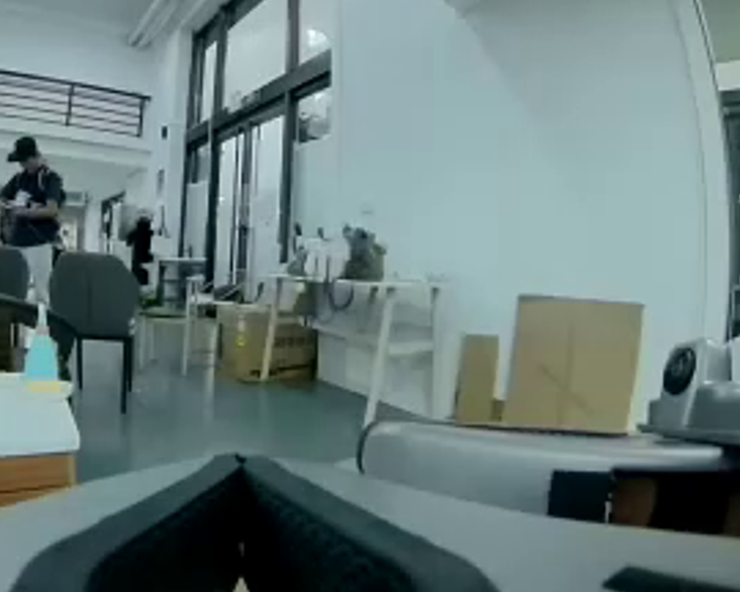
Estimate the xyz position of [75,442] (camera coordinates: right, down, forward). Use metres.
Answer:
(-0.502, 0.282, 0.598)

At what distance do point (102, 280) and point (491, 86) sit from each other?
231.2 centimetres

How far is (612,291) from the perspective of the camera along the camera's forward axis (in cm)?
193.4

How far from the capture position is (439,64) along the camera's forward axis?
96.07 inches

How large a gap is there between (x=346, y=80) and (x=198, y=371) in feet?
8.04

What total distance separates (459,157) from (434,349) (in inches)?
43.55

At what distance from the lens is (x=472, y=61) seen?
7.555 ft

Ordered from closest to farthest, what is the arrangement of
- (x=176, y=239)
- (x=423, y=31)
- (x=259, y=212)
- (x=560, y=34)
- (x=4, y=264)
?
(x=4, y=264), (x=560, y=34), (x=423, y=31), (x=259, y=212), (x=176, y=239)

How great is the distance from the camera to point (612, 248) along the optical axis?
75.87 inches

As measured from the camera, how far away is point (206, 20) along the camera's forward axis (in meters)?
5.05

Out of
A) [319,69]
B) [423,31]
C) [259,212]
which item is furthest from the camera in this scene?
[259,212]

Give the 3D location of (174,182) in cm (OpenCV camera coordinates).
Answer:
(-278.4, -166.0, 537.5)

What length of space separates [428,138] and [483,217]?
0.63 meters

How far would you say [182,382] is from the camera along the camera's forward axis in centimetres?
245.1

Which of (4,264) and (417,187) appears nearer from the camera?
(4,264)

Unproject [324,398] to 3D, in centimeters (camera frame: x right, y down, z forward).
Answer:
(-25.9, 63.4, 254.5)

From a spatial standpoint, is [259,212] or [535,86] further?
[259,212]

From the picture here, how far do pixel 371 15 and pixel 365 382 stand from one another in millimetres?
2627

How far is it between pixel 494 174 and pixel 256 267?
2.82m

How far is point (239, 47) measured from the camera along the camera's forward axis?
4560 mm

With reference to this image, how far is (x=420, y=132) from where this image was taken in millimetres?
2575

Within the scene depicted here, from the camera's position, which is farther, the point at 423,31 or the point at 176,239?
the point at 176,239

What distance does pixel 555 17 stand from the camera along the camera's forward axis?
1954mm
